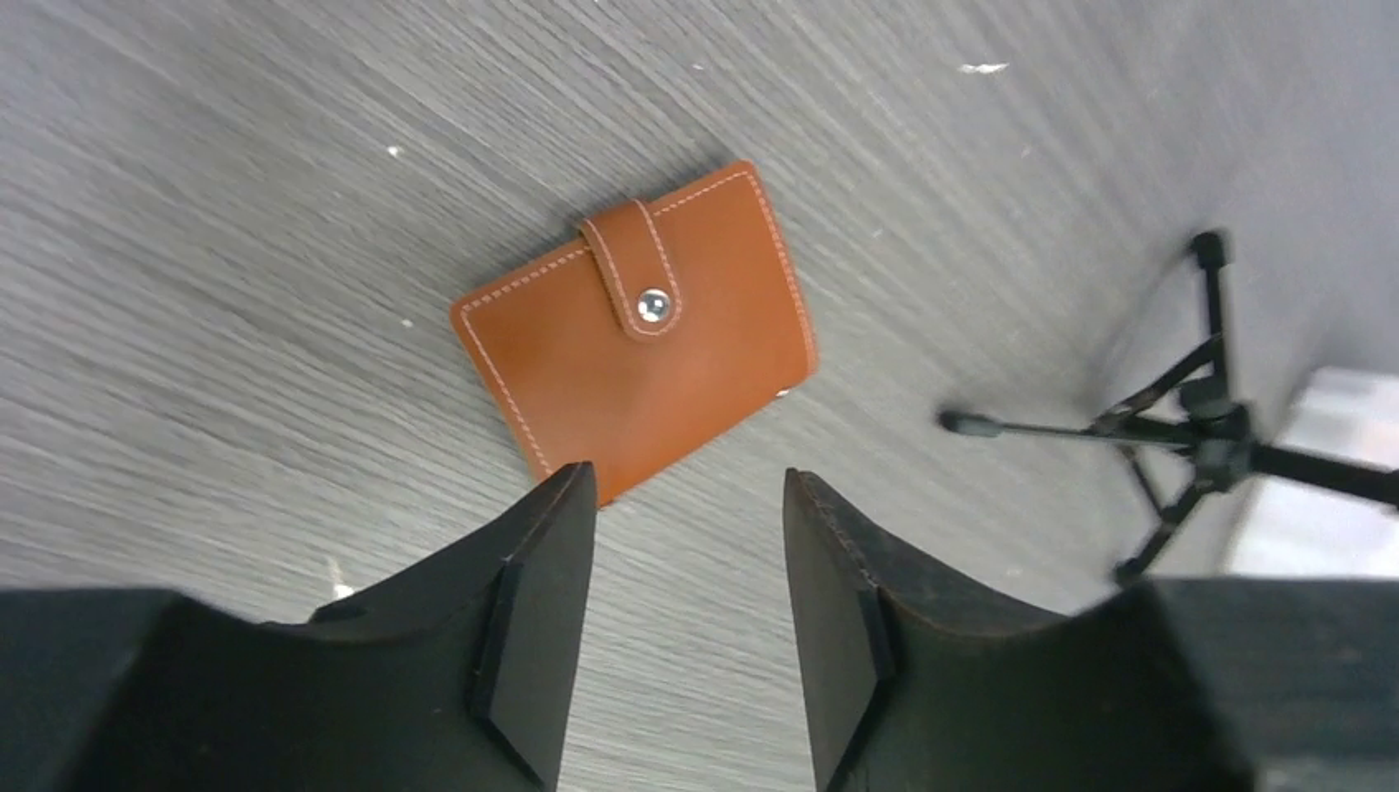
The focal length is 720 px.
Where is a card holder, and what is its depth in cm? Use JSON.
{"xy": [635, 365], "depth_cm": 21.9}
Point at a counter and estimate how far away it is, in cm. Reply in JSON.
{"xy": [248, 198], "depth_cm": 17.4}
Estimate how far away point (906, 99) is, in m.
0.264
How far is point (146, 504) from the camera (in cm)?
17.7
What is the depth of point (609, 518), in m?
0.240
